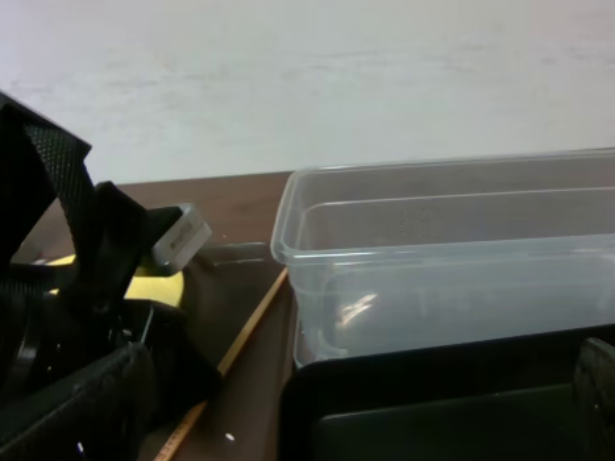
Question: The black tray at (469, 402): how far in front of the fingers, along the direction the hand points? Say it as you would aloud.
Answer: one hundred twenty-eight millimetres

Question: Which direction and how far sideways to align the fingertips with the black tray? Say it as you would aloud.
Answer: seventy-one millimetres to the right

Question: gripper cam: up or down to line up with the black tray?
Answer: down

